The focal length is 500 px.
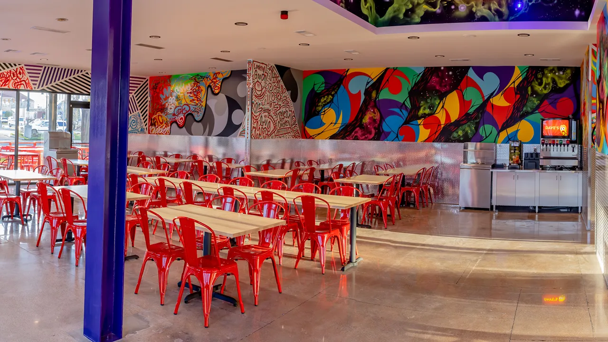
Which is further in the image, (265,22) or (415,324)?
(265,22)

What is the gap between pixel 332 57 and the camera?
10492 mm

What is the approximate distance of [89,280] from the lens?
361cm

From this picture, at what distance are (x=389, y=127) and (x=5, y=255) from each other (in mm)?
8467

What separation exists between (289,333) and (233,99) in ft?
31.5

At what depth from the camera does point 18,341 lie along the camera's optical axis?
11.6ft

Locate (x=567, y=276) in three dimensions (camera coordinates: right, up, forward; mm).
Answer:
(2867, -1143, 5449)

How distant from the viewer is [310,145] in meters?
12.6

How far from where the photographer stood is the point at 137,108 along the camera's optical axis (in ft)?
49.9

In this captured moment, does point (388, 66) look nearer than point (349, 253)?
No

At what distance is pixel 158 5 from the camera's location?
6.33 meters

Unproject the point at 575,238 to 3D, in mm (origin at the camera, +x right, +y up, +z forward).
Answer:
(4034, -999, 7453)

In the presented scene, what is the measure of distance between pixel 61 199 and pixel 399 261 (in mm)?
4258

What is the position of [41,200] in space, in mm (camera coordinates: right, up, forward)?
(-3211, -357, 6125)

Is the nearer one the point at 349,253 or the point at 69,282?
the point at 69,282

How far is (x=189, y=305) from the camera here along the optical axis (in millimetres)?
4332

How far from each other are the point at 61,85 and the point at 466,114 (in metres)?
10.5

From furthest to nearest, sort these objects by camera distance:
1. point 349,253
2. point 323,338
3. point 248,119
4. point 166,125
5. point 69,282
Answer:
point 166,125, point 248,119, point 349,253, point 69,282, point 323,338

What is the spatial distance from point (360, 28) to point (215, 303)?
192 inches

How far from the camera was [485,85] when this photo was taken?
11.0 metres

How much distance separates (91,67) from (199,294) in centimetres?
215

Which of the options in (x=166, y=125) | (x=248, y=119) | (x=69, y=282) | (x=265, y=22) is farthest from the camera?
(x=166, y=125)

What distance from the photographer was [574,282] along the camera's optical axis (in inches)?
206
